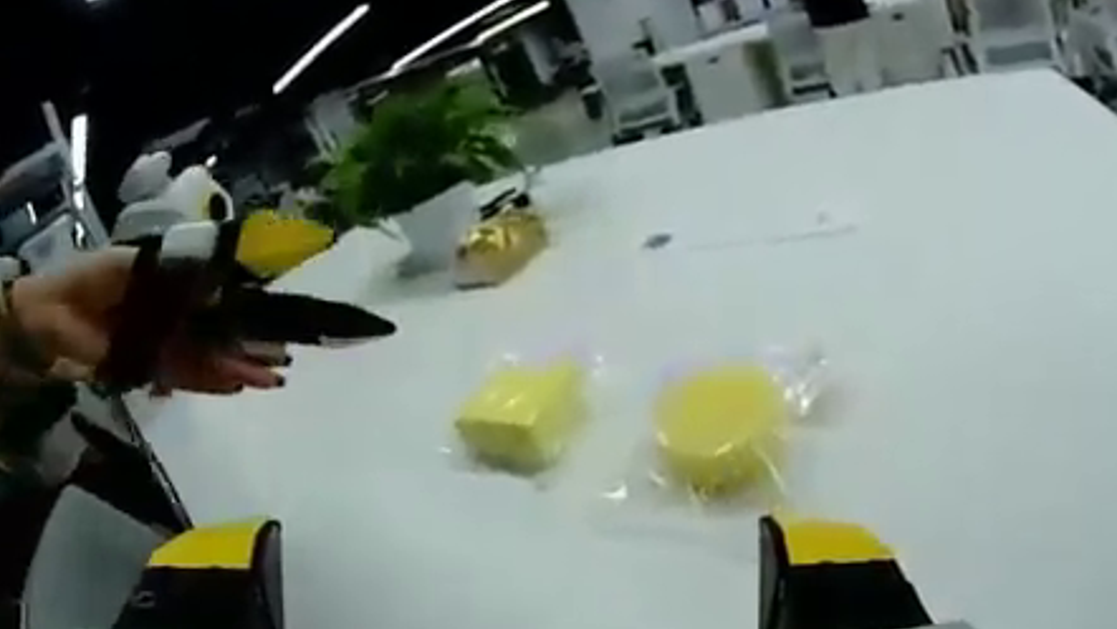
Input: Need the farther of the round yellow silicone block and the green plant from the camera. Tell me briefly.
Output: It would be the green plant.
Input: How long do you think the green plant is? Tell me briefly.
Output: It measures roughly 14.4 in.
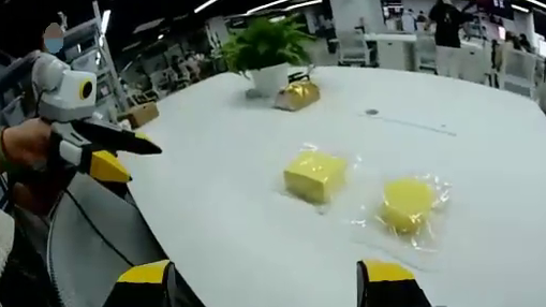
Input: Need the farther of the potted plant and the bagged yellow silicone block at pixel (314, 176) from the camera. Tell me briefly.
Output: It would be the potted plant.
